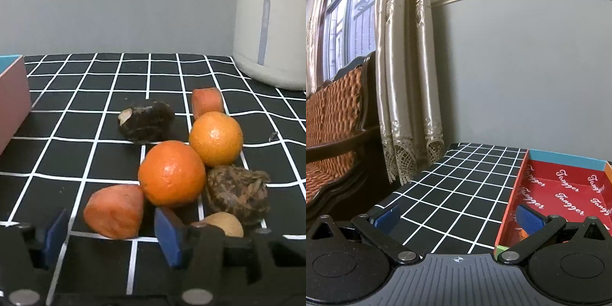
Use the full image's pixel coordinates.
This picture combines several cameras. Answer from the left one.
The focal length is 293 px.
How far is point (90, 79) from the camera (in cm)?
33.6
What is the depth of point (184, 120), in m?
0.25
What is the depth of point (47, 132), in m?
0.25
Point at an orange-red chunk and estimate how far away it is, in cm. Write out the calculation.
Position in the image: (115, 211)
Endpoints: (83, 212), (143, 212)
Size in pixels = 143 - 83 = 60 px
True size ≈ 3.1 cm
Distance from the camera = focal length × true size / size in pixels = 293 × 3.1 / 60 = 15.1 cm
